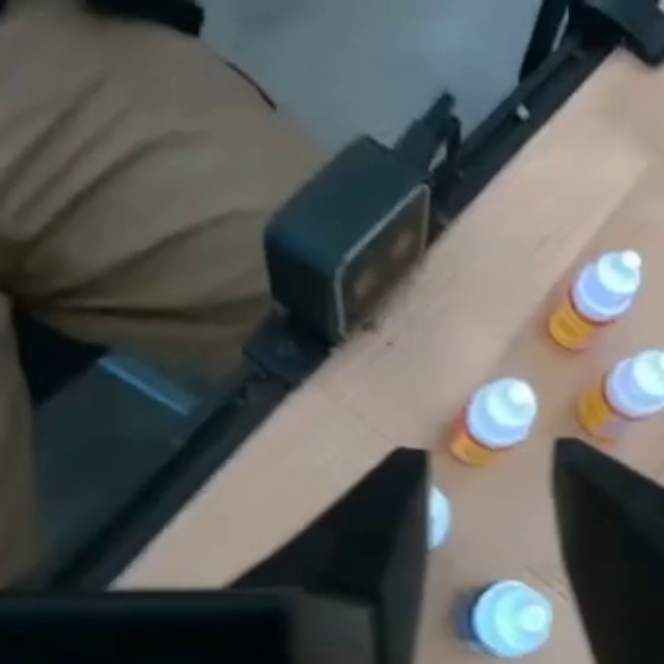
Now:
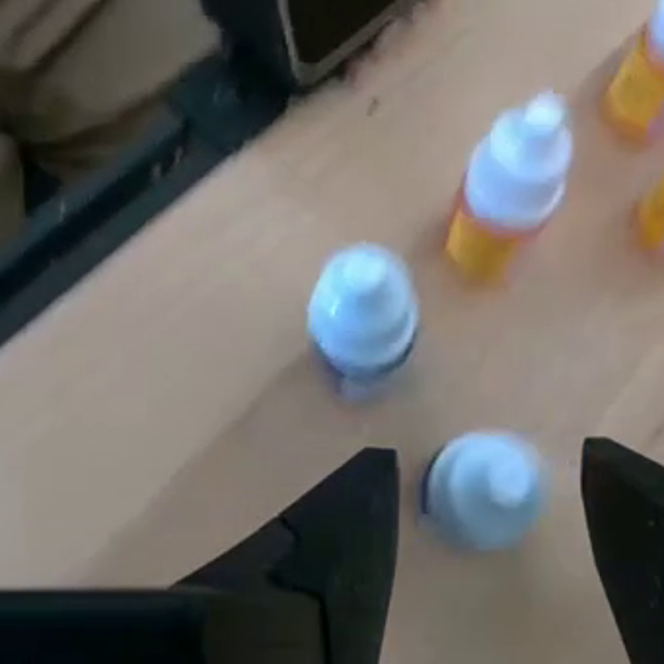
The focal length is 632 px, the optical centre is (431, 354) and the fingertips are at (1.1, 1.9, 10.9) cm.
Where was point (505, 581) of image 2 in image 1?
out of view
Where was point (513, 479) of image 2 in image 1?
[527, 613]
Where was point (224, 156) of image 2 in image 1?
[290, 388]
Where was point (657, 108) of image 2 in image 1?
[584, 337]
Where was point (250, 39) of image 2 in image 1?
[299, 309]
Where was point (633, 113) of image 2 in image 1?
[569, 337]
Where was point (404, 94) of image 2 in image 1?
[410, 333]
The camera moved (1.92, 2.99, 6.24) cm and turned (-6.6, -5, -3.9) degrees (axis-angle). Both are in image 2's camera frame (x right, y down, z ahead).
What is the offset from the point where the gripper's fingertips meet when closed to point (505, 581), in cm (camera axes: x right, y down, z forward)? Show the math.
Same point in image 1: out of view, so can't triangulate
Depth by eye ≈ 12.4 cm
Right of the camera = (x - centre x) × depth / focal length = (505 - 431) × 12.4 / 632 = 1.5 cm
Down from the camera = (y - centre y) × depth / focal length = (581 - 354) × 12.4 / 632 = 4.5 cm
From the fingertips = (right, down, depth) - fingertips = (1.5, 4.5, 12.4) - (1.1, 1.9, 10.9) = (0.4, 2.6, 1.5) cm
Between the fingers? no
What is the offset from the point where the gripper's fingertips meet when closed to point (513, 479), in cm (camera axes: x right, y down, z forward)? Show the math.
Same point in image 1: (527, 613)
Lens distortion: small
Without the rotation = (527, 613) rotated by (6.6, 5, 3.9) degrees = (564, 542)
Parallax in y = 542 - 479 = 63 px
Pixels from centre = 542 - 354 = 188 px
Depth = (focal length × move down - pixels from centre × move ahead) / parallax = (632 × 2.99 - 188 × 6.24) / 63 = (1889.68 - 1173.12) / 63 = 716.56 / 63 = 11.4 cm
Right of the camera = (x - centre x) × depth / focal length = (513 - 431) × 11.4 / 632 = 1.5 cm
Down from the camera = (y - centre y) × depth / focal length = (479 - 354) × 11.4 / 632 = 2.3 cm
From the fingertips = (right, down, depth) - fingertips = (1.5, 2.3, 11.4) - (1.1, 1.9, 10.9) = (0.4, 0.4, 0.5) cm
Between the fingers? yes
